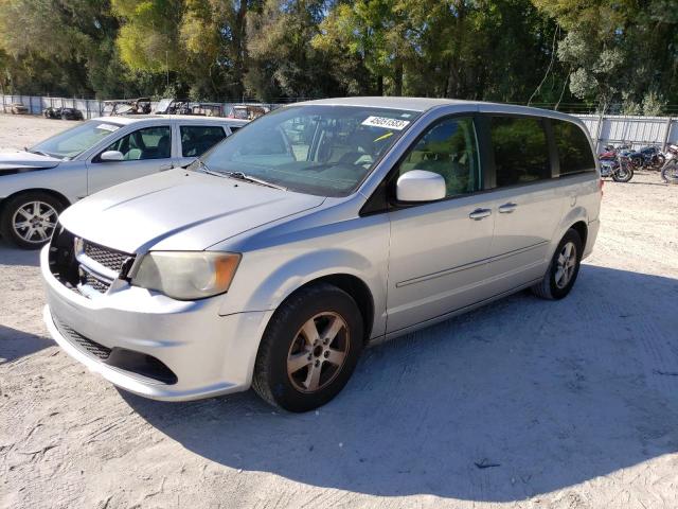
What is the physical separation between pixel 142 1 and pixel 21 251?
48.7 metres

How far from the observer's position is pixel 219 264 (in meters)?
2.74

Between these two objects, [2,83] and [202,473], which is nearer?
[202,473]

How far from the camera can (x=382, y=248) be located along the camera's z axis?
341 centimetres

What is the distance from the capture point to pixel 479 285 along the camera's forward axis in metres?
4.29

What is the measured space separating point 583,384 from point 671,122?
68.1 feet

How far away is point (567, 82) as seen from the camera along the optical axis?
32375 mm

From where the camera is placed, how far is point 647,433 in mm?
3330

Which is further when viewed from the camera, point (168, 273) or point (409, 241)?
point (409, 241)

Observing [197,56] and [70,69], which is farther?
[70,69]

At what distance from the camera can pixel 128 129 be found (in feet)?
22.4

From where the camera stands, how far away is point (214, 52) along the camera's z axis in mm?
46000

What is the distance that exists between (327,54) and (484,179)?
3905cm

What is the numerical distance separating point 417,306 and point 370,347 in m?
0.51

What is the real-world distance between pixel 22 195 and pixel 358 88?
1490 inches

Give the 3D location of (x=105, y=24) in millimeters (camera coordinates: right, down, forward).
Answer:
(-23242, -22821, 55250)

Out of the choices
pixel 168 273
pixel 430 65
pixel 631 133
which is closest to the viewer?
pixel 168 273

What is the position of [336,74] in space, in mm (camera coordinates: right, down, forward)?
(-202, -13683, 42312)

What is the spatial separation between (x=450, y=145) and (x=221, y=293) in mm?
2085

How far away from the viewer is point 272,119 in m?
4.55

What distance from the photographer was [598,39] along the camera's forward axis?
27672mm

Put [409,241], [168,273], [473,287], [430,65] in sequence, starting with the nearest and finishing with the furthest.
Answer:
[168,273] → [409,241] → [473,287] → [430,65]

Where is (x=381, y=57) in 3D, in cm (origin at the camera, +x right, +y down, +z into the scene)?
(261, -1196, 3378)
